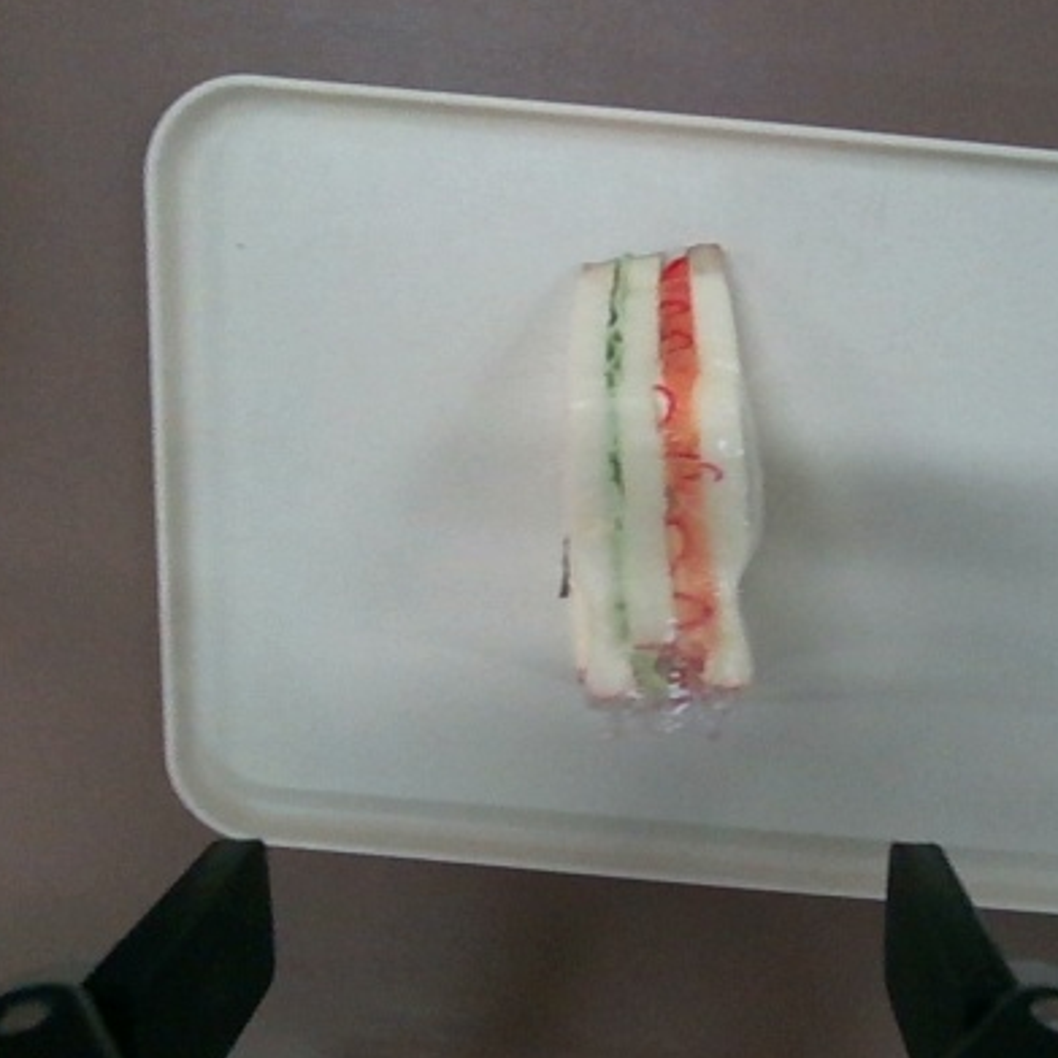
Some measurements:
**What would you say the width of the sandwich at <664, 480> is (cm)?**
I'd estimate 5.9 centimetres.

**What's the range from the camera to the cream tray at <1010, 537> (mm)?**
It's roughly 358 millimetres from the lens.

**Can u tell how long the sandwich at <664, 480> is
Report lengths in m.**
It measures roughly 0.141 metres.

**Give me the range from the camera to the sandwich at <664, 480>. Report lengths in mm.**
Estimated at 313 millimetres.

